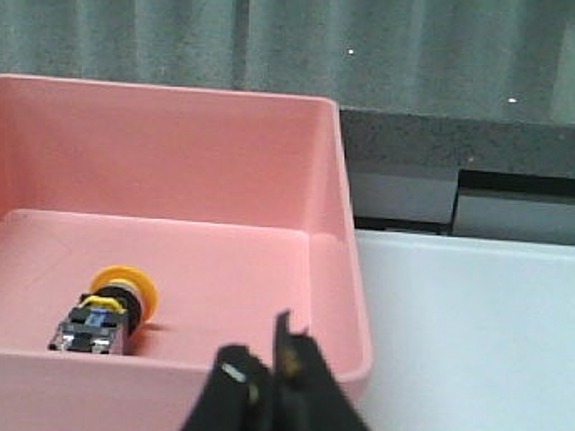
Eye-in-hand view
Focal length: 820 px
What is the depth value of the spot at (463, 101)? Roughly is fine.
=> 62 centimeters
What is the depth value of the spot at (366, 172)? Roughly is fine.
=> 62 centimeters
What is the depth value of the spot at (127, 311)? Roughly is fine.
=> 44 centimeters
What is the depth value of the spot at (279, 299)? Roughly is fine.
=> 52 centimeters
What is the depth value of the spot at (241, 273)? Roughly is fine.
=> 54 centimeters
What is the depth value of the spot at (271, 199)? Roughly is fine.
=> 59 centimeters
